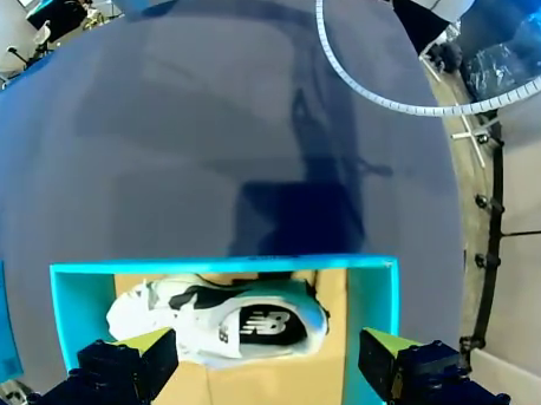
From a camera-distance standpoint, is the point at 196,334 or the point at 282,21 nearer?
the point at 196,334

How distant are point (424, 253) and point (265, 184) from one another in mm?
276

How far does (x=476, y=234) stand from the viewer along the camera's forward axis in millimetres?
1122

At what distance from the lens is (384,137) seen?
37.9cm

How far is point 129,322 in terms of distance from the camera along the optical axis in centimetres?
24.7

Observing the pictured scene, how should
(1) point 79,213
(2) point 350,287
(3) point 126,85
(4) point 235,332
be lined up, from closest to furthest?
(4) point 235,332, (2) point 350,287, (1) point 79,213, (3) point 126,85

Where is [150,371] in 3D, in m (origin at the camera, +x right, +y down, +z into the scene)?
(-0.047, 0.063, 0.071)

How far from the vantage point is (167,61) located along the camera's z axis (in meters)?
0.41

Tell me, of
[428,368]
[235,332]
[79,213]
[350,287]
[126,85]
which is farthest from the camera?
[126,85]

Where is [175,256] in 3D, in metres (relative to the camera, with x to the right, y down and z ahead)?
(-0.138, 0.076, 0.338)

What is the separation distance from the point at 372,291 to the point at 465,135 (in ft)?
5.29

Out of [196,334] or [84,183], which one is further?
[84,183]

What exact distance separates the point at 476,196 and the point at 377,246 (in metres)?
1.38

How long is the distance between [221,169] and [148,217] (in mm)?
134

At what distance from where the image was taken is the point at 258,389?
0.971 feet

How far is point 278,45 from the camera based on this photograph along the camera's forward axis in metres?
0.41

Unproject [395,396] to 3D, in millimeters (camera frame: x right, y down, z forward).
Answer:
(45, 67, 60)

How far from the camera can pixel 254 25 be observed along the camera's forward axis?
427 millimetres

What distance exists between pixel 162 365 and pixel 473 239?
64.06 inches

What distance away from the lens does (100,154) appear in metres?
0.37

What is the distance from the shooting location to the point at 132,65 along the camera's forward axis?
1.347 ft

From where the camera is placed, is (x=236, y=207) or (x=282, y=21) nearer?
(x=236, y=207)

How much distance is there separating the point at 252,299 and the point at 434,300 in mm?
311
